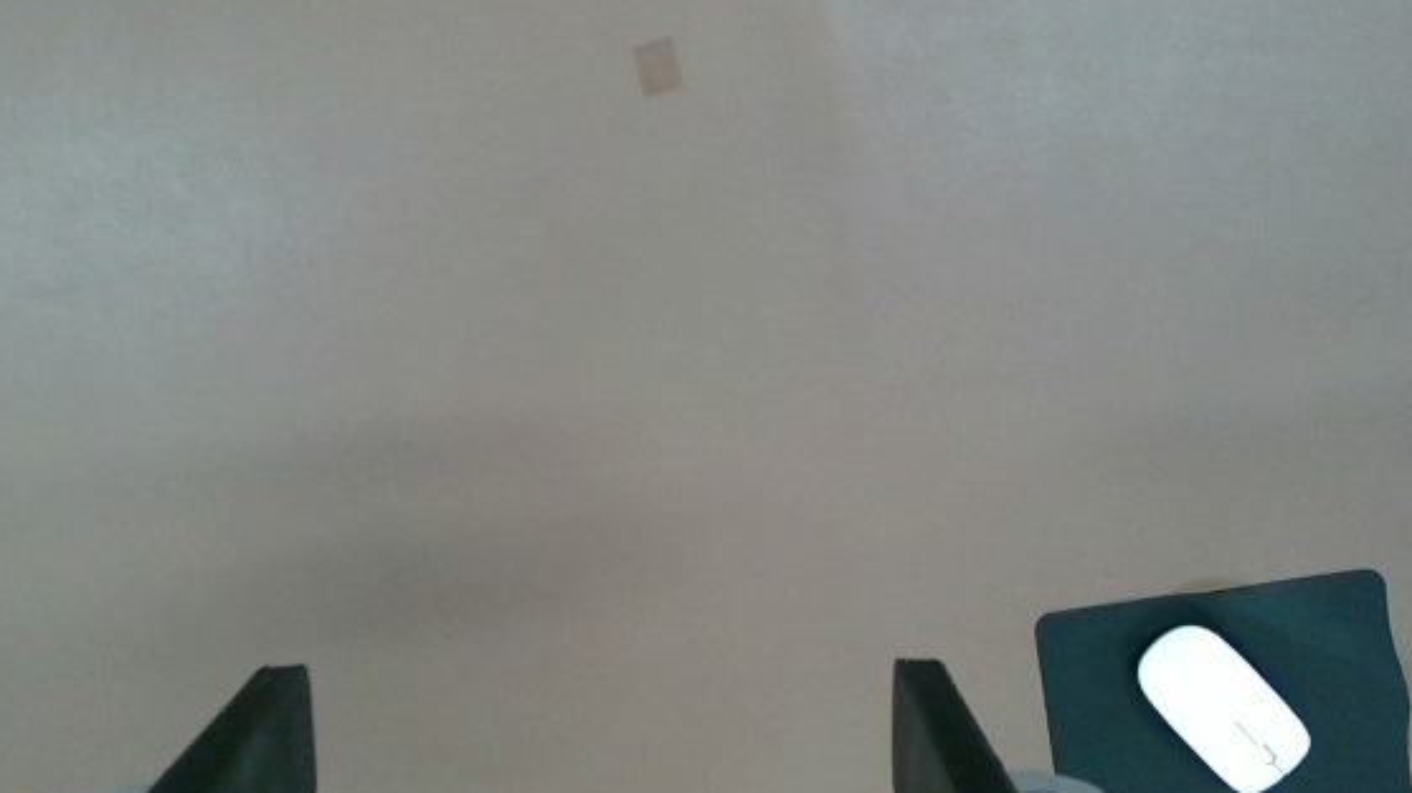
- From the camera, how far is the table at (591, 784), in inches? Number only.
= 24.0
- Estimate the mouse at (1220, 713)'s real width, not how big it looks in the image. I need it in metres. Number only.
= 0.057
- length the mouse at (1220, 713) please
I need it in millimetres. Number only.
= 104
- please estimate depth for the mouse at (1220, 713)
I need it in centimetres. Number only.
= 56.3
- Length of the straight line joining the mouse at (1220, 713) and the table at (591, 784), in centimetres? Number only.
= 37.5
